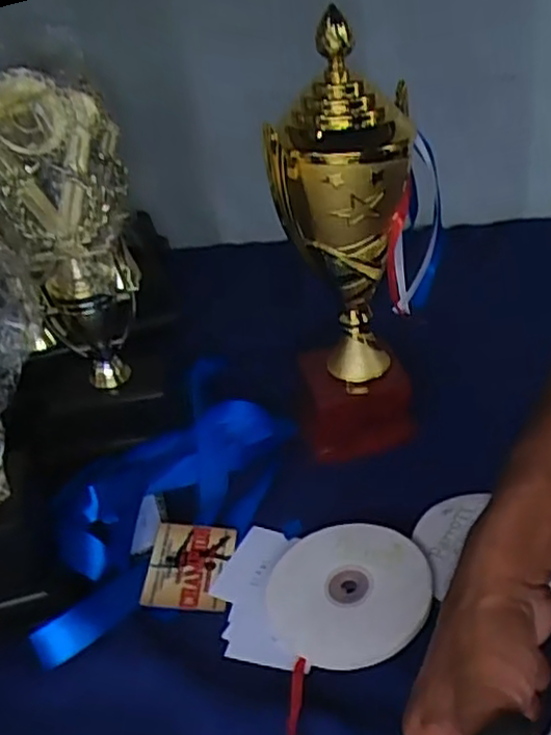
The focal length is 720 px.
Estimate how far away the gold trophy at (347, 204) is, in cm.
54.4
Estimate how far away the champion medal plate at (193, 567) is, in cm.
49.8
